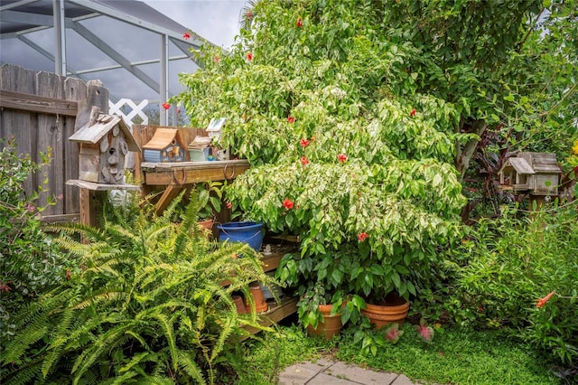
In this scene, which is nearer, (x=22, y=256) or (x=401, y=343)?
(x=22, y=256)

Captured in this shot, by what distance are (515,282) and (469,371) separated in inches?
25.8

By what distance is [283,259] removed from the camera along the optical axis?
3189mm

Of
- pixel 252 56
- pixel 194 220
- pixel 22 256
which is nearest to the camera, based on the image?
pixel 22 256

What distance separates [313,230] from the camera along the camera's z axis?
287cm

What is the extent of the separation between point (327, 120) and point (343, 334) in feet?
5.06

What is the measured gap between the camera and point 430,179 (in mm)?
2775

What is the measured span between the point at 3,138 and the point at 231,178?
63.8 inches

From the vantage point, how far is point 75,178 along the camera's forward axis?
2.27m

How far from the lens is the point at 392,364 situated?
286cm

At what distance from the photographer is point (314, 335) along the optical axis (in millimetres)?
3152

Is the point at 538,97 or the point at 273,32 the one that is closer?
the point at 538,97

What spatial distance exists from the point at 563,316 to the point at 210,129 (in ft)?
8.72

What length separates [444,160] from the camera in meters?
3.64

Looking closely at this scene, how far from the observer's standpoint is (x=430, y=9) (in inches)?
135

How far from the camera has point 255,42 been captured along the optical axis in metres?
3.82

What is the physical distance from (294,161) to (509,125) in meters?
1.41

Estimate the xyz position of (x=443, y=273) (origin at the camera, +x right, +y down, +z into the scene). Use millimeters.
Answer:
(1308, 683, 3705)

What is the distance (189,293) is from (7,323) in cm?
83

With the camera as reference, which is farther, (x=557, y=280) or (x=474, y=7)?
(x=474, y=7)

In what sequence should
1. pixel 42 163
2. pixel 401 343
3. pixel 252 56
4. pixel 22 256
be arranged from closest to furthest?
pixel 22 256
pixel 42 163
pixel 401 343
pixel 252 56

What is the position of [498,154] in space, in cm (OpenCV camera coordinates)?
(222, -41, 464)

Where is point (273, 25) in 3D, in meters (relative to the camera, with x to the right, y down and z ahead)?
(-0.13, -1.36, 3.59)
